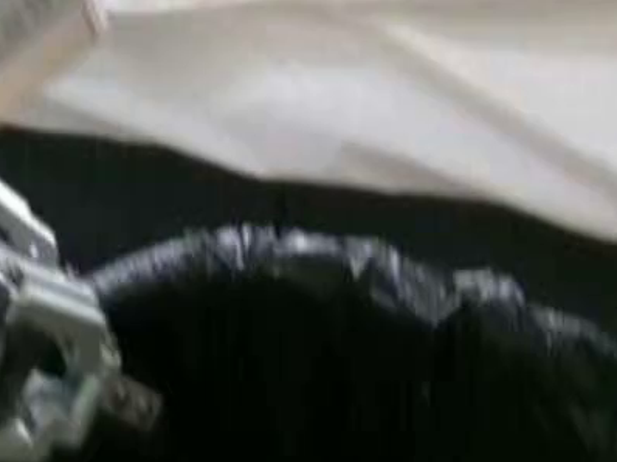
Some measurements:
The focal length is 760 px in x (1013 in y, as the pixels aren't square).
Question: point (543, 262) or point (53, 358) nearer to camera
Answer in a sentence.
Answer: It's point (53, 358).

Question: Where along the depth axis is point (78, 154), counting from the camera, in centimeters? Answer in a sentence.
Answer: I'd say 47.1 cm.

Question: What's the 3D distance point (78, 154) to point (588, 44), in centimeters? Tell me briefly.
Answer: roughly 30.4 cm

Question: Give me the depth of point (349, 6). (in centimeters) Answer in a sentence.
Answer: It's 42.4 cm away.

